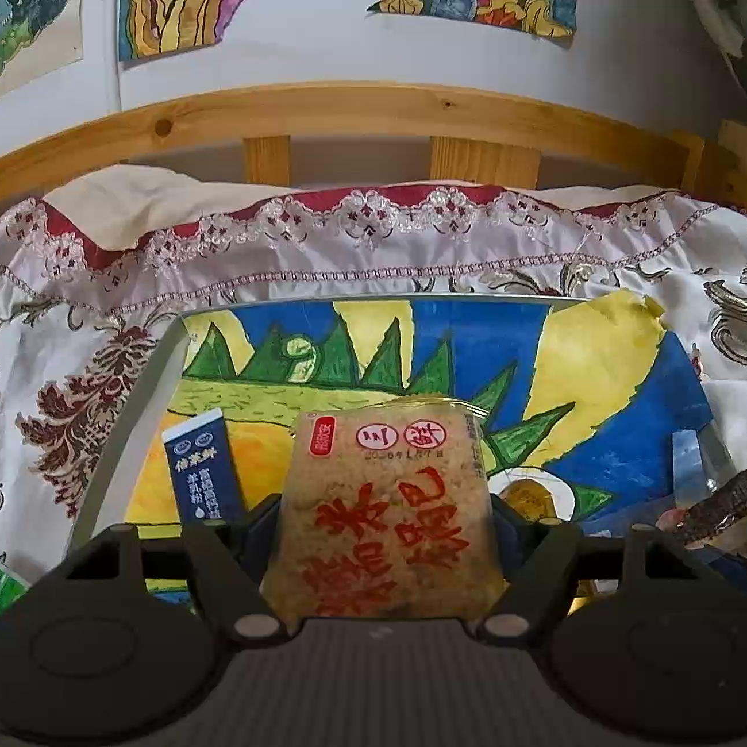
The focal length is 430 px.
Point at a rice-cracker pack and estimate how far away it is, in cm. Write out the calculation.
Position in the image: (385, 507)
Edges: (279, 510), (491, 507)
Size in pixels = √((491 - 279)² + (510 - 507)²) = 212 px
Real size ≈ 6.9 cm
Distance from the camera = focal length · real size / size in pixels = 430 · 6.9 / 212 = 14.0 cm
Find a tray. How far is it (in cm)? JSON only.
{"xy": [161, 368], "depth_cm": 27.7}
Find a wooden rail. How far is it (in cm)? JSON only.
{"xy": [320, 110], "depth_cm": 34.0}
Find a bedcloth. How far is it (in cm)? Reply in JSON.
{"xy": [34, 322], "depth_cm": 29.8}
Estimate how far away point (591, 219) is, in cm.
35.6
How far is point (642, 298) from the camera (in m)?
0.258
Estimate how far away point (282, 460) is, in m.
0.244
